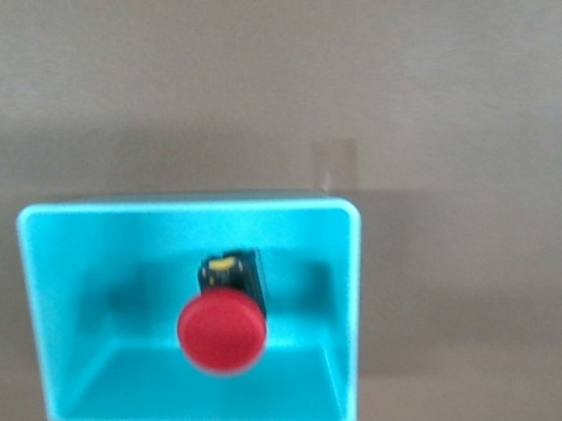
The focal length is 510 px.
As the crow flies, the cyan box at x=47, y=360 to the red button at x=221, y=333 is 0.085 m.
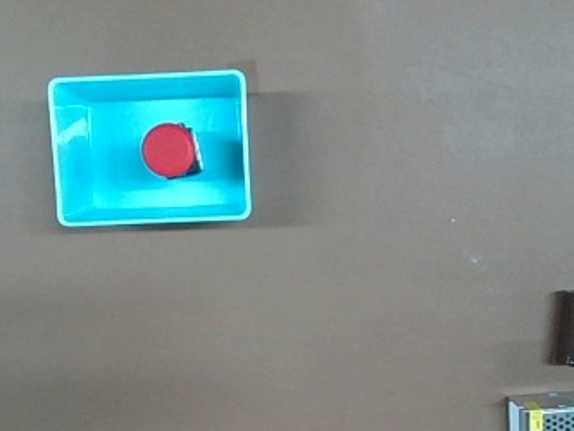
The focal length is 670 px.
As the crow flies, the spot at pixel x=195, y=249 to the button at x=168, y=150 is 0.110 m.
